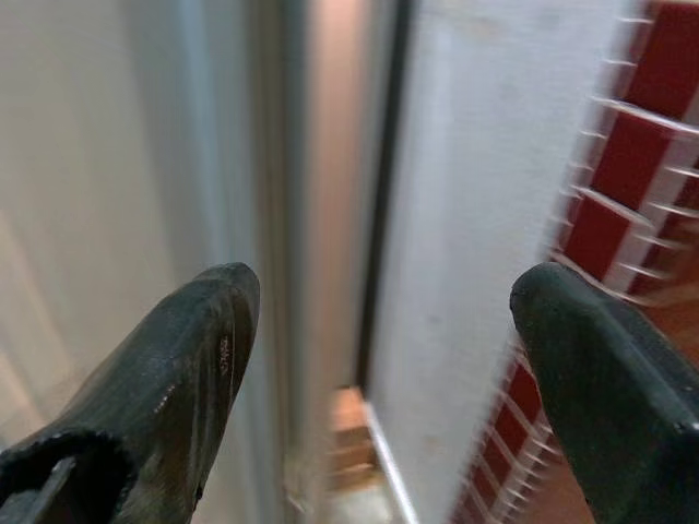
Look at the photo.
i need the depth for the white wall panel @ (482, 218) The white wall panel @ (482, 218) sits about 17.9 in away.
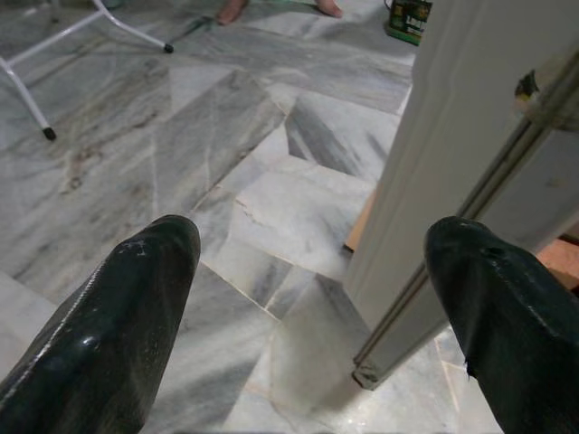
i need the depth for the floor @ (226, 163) The floor @ (226, 163) sits about 41.5 in away.
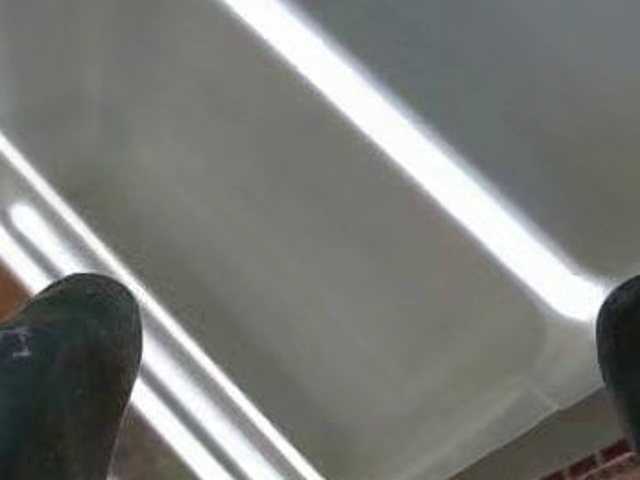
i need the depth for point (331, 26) Point (331, 26) sits about 11.0 in away.
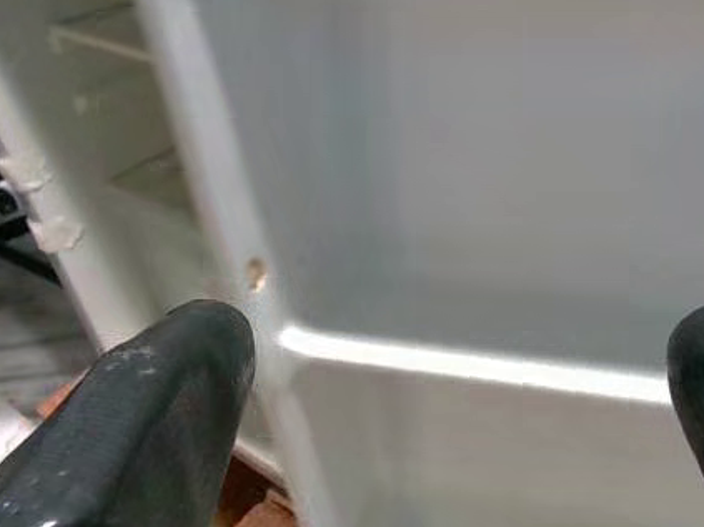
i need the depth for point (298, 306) Point (298, 306) sits about 13.9 in away.
